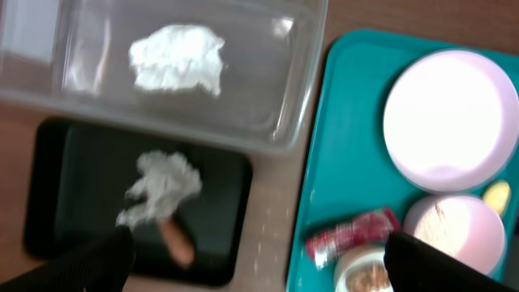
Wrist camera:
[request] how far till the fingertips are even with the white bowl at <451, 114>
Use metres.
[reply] 0.276 m
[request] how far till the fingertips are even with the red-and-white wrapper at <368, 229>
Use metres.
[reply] 0.190 m
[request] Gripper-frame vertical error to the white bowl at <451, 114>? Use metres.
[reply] Down: 0.047 m
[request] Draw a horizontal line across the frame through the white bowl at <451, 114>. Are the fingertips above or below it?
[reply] Below
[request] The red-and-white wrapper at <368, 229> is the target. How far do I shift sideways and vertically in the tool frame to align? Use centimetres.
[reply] Right: 14.2 cm, down: 17.7 cm
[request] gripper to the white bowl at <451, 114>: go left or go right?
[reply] Right
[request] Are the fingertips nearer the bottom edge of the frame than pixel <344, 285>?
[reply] No
